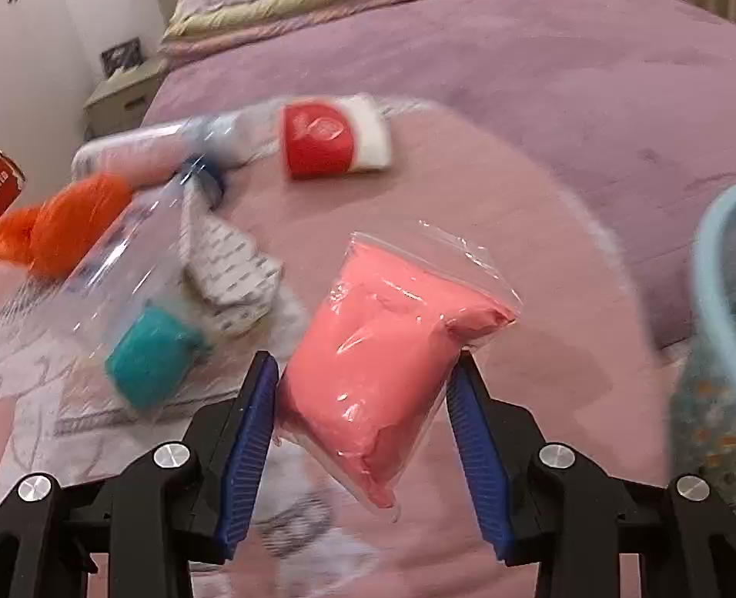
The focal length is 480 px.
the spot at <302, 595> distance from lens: 6.2 inches
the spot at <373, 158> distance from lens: 11.7 inches
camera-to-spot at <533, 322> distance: 8.4 inches
